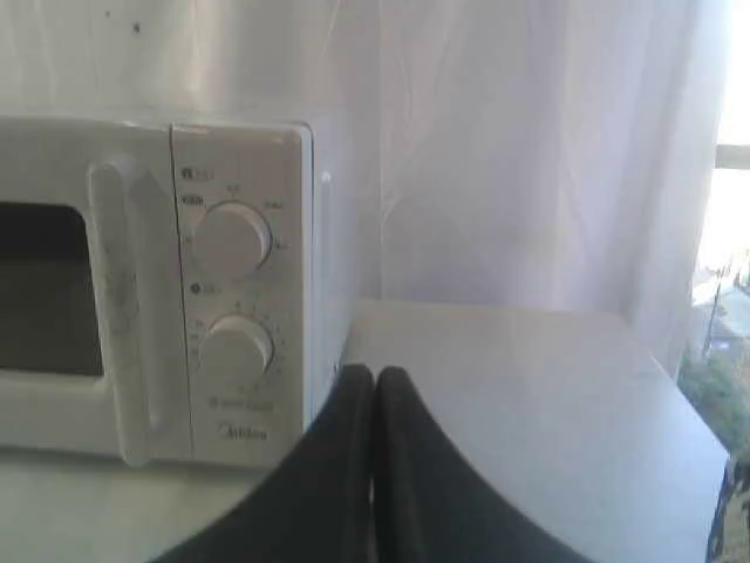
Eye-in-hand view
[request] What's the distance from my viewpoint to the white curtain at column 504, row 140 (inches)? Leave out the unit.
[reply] 26.6
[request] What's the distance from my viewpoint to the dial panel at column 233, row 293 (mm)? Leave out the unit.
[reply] 351
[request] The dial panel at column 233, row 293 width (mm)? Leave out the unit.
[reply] 76
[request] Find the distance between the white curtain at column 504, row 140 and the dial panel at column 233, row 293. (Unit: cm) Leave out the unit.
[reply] 43.2
